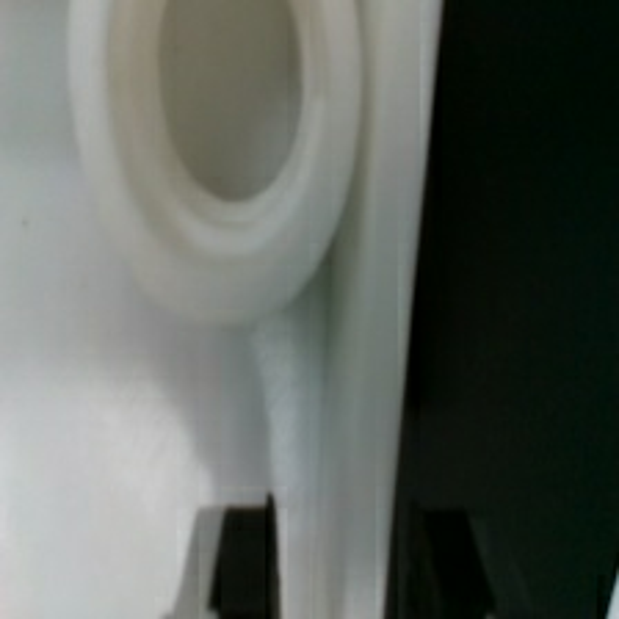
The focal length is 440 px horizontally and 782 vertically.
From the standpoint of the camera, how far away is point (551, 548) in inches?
4.62

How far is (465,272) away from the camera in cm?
9.9

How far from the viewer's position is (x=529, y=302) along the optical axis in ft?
0.34

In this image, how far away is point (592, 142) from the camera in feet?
0.32

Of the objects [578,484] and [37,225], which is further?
[578,484]

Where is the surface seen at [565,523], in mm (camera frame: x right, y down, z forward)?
(67, 33, 117)

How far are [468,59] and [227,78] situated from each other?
0.161 ft

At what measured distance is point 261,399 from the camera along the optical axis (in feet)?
0.32

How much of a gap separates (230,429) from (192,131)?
1.49 inches

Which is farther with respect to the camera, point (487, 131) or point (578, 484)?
point (578, 484)

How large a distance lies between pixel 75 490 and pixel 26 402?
0.01 metres

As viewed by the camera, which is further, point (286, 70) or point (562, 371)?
point (562, 371)

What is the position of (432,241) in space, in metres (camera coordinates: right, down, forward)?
(0.026, -0.008, 0.097)

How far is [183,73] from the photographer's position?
3.27 inches

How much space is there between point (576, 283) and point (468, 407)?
0.03 meters

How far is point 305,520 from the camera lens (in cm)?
10.6

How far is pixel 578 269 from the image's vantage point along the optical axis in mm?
103

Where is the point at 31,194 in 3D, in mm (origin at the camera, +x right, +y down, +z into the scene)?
(-54, -12, 84)

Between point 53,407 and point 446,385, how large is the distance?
0.09m

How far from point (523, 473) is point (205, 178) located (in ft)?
0.29

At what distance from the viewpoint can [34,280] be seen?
3.44 inches
